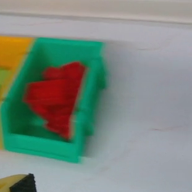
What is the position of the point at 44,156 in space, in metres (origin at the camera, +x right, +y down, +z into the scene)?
(-0.071, 0.084, 0.352)

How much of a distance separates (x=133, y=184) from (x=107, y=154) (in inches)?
2.33

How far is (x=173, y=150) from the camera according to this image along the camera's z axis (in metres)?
0.342

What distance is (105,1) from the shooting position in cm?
52.0

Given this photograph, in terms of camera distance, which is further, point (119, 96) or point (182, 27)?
point (182, 27)

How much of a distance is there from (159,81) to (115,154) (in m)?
0.148

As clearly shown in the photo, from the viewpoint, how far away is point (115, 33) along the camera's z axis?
502 millimetres

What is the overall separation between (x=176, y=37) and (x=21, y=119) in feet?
1.045

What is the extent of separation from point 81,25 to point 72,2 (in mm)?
59

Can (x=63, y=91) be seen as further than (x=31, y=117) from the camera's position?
No

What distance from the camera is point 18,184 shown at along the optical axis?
0.279 feet

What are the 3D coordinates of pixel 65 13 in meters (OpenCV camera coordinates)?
(-0.070, -0.190, 0.580)

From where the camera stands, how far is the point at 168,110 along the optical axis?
1.243ft

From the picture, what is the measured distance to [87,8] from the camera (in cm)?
54.9

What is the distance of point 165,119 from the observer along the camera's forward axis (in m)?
0.372

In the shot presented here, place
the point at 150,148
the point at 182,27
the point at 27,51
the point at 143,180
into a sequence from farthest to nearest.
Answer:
the point at 182,27, the point at 27,51, the point at 150,148, the point at 143,180

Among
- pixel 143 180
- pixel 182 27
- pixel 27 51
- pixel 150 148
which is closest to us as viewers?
pixel 143 180

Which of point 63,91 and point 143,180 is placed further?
point 63,91

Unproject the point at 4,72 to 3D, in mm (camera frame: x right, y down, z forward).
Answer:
(-165, -43, 470)

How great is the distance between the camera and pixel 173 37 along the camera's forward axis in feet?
1.516

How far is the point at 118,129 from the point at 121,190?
9.3 centimetres

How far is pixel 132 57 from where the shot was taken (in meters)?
0.457

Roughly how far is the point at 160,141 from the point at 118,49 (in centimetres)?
20.6
